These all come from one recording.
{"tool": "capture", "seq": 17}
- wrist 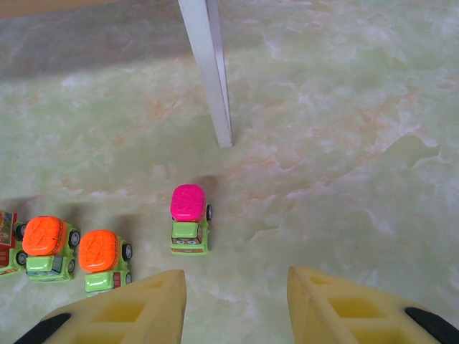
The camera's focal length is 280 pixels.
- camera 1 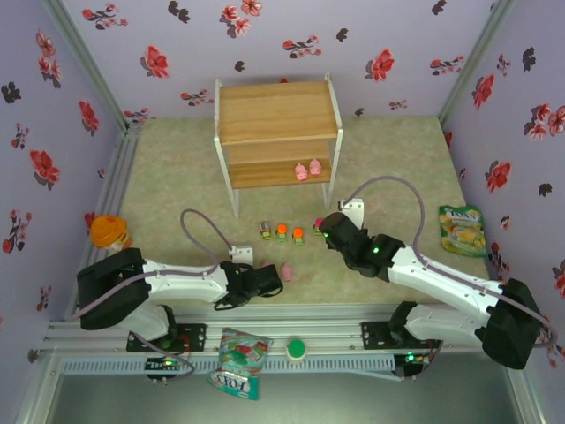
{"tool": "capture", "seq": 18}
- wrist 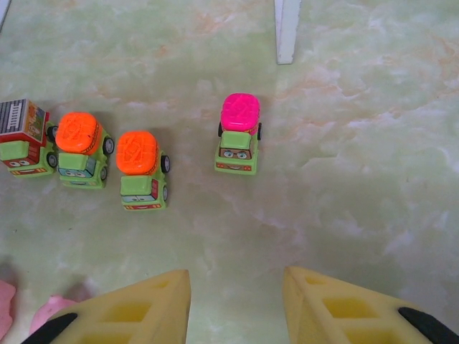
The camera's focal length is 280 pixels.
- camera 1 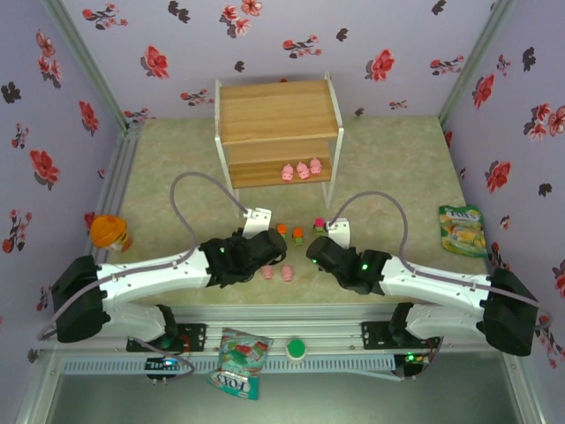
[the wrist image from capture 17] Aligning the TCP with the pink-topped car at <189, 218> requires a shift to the left.
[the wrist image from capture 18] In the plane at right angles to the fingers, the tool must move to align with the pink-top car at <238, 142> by 0.1 in to the right and 0.6 in up.
